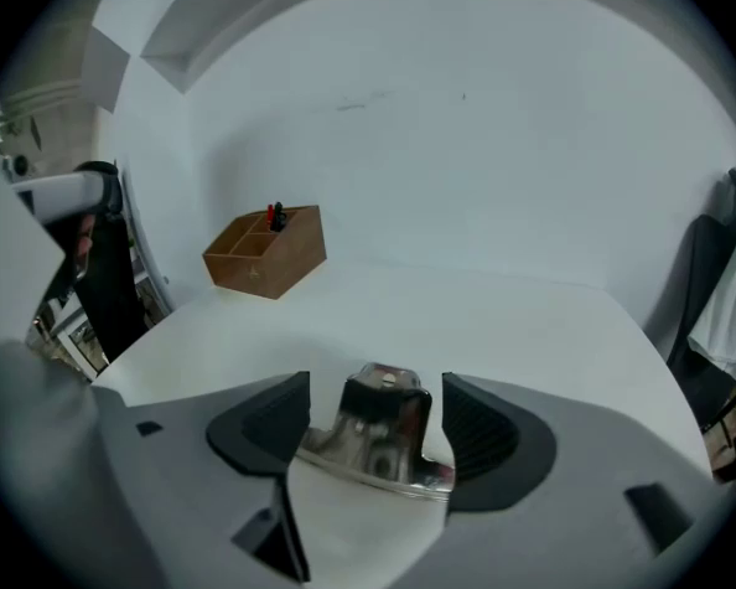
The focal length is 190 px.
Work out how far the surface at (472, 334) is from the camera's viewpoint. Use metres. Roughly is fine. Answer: 0.22 meters.
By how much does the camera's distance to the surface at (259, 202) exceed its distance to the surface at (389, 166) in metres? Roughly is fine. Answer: 0.12 meters.
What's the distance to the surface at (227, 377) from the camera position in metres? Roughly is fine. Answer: 0.18 meters.
